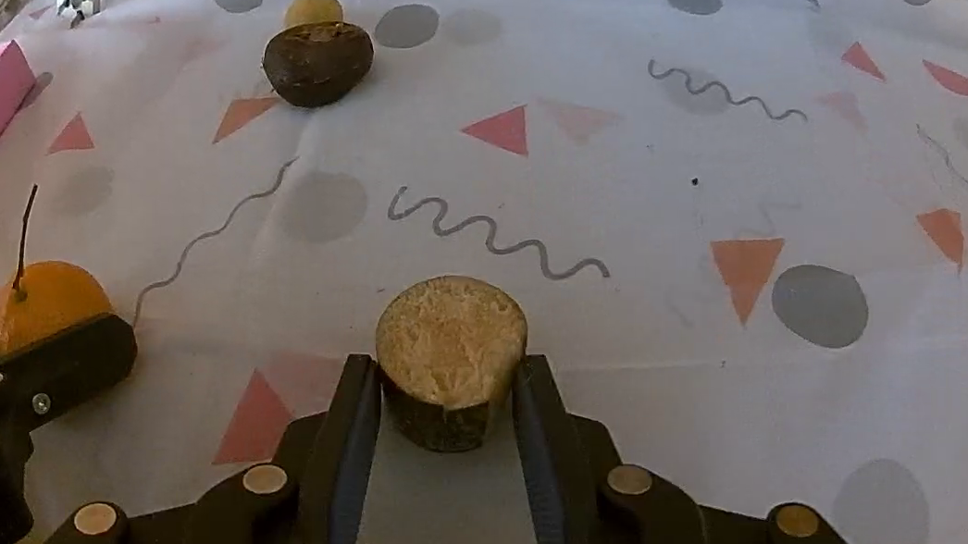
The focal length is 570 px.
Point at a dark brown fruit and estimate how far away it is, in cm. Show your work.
Location: (316, 64)
Opposite edges: (266, 72), (372, 56)
Span in the image = √((372 − 266)² + (72 − 56)²) = 107 px
Actual span ≈ 4.2 cm
Depth = focal length × actual span ÷ span in the image = 570 × 4.2 ÷ 107 = 22.4 cm
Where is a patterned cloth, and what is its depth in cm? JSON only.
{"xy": [814, 193], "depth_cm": 16.2}
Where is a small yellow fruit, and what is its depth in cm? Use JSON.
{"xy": [53, 298], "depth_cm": 12.5}
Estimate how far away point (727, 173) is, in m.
0.173
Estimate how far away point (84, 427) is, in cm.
12.5
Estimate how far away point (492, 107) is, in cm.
20.7
